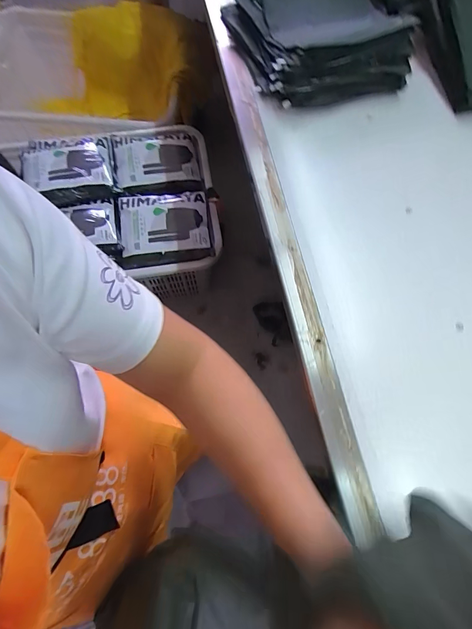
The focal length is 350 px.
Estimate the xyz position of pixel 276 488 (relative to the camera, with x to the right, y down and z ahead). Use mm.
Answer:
(31, 132, 262)

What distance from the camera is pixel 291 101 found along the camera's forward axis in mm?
723

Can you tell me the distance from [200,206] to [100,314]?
929 millimetres

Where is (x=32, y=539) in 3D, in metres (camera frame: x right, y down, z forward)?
(-0.132, 0.146, 0.224)

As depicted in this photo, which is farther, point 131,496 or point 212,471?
point 212,471

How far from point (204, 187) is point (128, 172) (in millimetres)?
248

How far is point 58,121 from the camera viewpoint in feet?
4.163

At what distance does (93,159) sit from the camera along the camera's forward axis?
3.608ft

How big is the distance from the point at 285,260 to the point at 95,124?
103.0 cm

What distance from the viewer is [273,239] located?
642 millimetres

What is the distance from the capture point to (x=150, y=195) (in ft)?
3.663

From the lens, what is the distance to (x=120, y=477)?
0.410 m

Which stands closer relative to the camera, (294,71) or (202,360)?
(202,360)

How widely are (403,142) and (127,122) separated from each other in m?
0.922

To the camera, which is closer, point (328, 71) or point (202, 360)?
point (202, 360)

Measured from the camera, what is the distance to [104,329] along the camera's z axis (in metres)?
0.254

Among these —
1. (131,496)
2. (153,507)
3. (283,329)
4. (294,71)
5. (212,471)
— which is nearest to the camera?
(131,496)

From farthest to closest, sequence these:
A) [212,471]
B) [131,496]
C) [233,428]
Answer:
[212,471]
[131,496]
[233,428]

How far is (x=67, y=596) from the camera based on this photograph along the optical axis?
0.368m

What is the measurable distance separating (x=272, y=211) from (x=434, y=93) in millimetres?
475

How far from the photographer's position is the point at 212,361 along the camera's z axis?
30.6cm

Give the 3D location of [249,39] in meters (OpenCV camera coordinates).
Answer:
(0.030, -0.621, 0.780)

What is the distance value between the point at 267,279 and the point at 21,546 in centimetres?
123.4
